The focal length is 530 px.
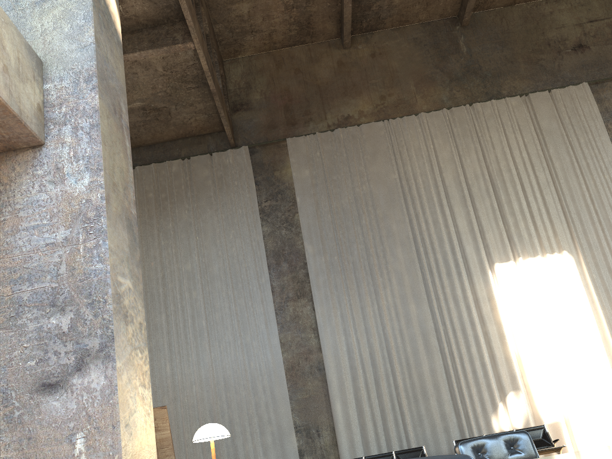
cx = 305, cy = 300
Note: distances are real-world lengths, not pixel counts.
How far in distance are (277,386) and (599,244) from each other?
7.98 m

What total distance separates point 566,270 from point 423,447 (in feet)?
17.4

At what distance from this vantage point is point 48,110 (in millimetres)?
3730

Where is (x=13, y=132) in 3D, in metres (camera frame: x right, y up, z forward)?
(-1.94, 1.11, 3.48)

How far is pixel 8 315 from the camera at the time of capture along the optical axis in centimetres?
331

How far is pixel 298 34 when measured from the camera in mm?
13852

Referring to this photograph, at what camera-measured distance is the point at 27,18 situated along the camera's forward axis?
13.1 feet

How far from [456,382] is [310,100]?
8.02 metres

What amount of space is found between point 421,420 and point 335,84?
8799 mm

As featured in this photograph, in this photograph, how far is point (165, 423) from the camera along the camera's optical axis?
162 inches

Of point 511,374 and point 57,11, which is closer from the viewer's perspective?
point 57,11

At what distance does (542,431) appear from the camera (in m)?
10.2

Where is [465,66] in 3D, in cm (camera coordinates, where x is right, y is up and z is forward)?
(417, 611, 1369)

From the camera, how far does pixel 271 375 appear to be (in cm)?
1156

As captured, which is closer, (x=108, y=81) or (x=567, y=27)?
(x=108, y=81)

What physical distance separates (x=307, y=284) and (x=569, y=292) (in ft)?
19.2

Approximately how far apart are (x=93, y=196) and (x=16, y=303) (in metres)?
0.85

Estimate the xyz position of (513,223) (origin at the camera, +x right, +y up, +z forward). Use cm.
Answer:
(484, 179, 1224)

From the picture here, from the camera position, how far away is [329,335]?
463 inches

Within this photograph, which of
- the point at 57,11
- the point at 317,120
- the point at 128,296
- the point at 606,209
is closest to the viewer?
the point at 128,296

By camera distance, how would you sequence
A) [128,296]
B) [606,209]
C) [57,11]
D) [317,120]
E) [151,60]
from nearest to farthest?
1. [128,296]
2. [57,11]
3. [151,60]
4. [606,209]
5. [317,120]

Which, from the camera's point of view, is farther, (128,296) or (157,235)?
(157,235)

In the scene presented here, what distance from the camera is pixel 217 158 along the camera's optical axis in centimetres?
1321
